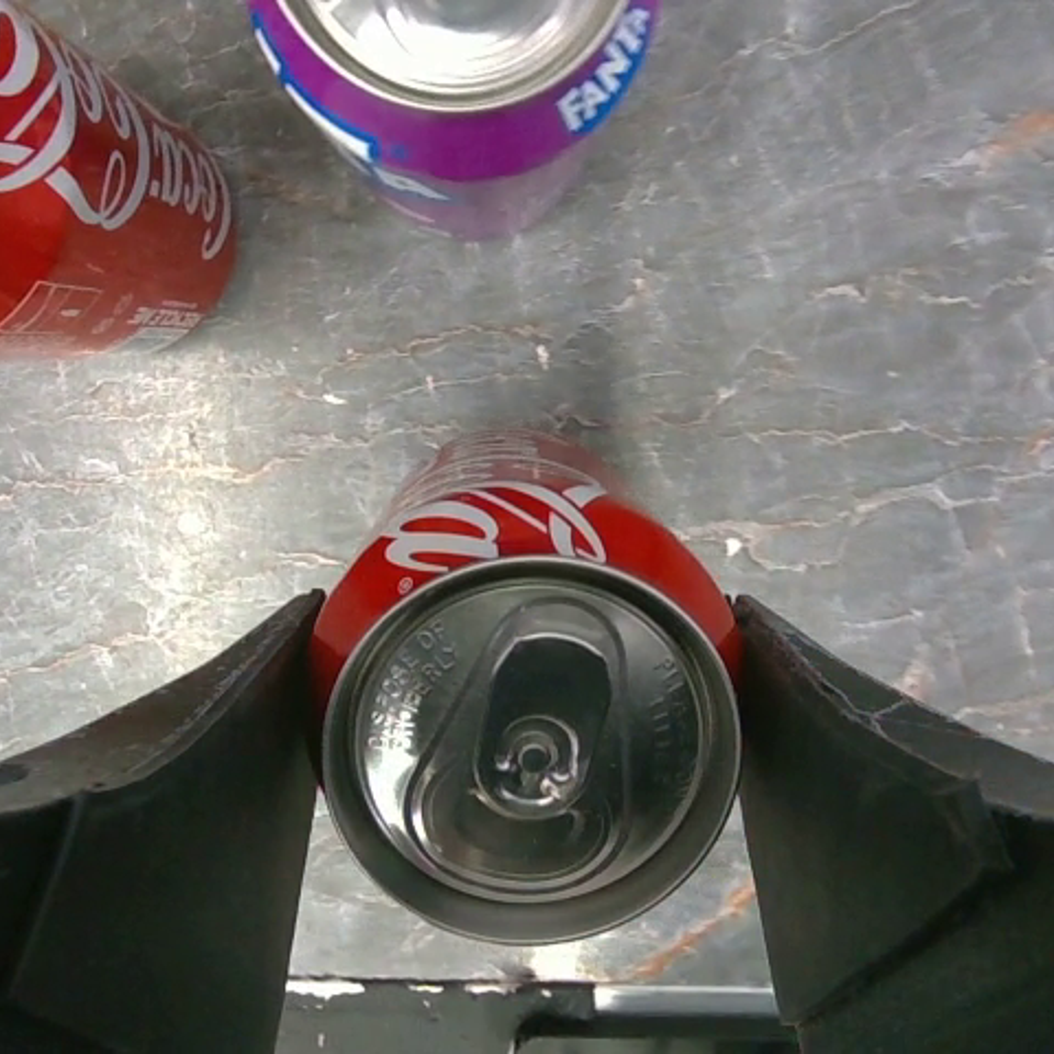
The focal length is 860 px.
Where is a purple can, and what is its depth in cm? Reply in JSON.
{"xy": [468, 108], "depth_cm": 12.1}
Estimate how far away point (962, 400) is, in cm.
24.8
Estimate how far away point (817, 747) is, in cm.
9.6
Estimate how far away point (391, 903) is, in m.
0.27
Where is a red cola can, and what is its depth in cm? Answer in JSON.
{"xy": [528, 648], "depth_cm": 10.8}
